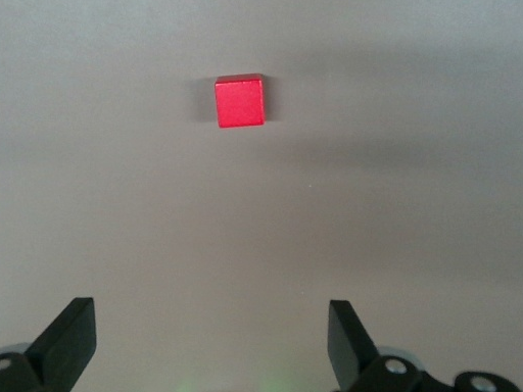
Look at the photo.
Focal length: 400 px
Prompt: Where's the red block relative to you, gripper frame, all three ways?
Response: 0.5 inches right / 4.9 inches up / 10.3 inches forward

